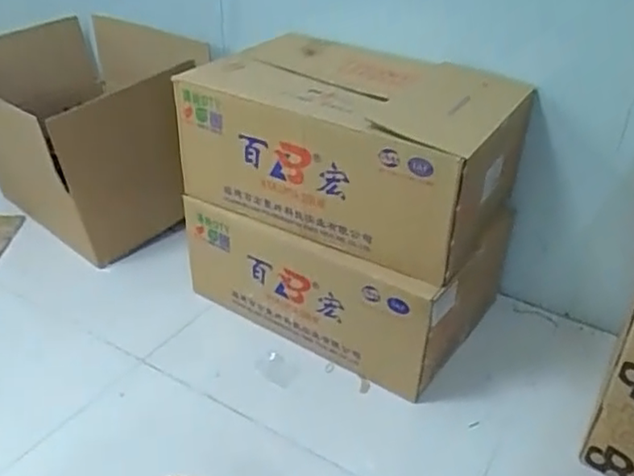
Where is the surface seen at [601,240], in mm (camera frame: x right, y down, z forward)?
(669, 7, 1452)

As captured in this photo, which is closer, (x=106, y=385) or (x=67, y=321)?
(x=106, y=385)

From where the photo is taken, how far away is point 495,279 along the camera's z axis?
5.062 ft

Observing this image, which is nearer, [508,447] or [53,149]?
[508,447]

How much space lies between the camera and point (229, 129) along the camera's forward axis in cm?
134.8

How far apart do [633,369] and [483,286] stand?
1.492 ft

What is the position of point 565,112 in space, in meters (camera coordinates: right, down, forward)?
(0.555, -0.281, 1.384)

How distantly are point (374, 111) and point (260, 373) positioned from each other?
63.4 cm

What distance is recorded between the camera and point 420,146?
1.126 meters

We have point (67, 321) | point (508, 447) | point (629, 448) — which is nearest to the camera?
point (629, 448)

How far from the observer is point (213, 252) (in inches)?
61.25

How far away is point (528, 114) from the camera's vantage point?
4.517ft

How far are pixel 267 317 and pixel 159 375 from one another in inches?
10.87

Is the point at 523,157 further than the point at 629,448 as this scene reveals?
Yes

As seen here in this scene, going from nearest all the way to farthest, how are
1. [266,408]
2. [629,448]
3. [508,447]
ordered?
[629,448] < [508,447] < [266,408]

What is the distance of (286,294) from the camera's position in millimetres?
1444

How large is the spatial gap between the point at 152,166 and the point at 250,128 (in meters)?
0.303

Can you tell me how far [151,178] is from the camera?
5.015ft

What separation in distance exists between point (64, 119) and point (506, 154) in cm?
102.3

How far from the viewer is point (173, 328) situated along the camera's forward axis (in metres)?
1.529

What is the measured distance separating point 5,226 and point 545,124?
5.125ft

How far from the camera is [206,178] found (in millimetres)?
1478

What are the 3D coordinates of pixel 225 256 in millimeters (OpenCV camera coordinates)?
(-219, 43, 1523)
